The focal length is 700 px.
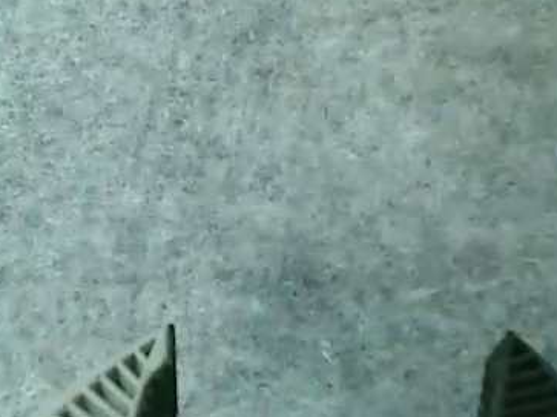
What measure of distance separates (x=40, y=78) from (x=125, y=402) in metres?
0.075

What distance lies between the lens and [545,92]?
0.141 meters

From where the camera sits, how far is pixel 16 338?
5.35 inches

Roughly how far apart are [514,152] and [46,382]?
102mm

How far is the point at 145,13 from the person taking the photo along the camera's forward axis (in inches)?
5.65

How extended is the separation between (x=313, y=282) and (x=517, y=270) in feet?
0.128

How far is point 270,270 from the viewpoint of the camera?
0.136m

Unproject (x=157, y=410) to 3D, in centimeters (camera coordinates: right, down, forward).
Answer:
(-1.8, 3.1, 10.5)

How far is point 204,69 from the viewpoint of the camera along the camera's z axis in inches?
5.59

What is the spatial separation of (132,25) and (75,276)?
5.3 centimetres

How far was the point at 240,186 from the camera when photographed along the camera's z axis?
0.455 feet

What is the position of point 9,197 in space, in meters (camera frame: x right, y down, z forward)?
(-0.055, -0.002, 0.140)

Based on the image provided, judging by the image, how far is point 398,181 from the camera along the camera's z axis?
0.455ft

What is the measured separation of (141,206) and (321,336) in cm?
4.4

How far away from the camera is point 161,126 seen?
14.1 cm

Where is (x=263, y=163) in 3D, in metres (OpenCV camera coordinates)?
(-0.003, -0.009, 0.139)

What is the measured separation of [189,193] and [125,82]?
2.7 centimetres

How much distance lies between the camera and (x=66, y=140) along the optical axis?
14.1cm
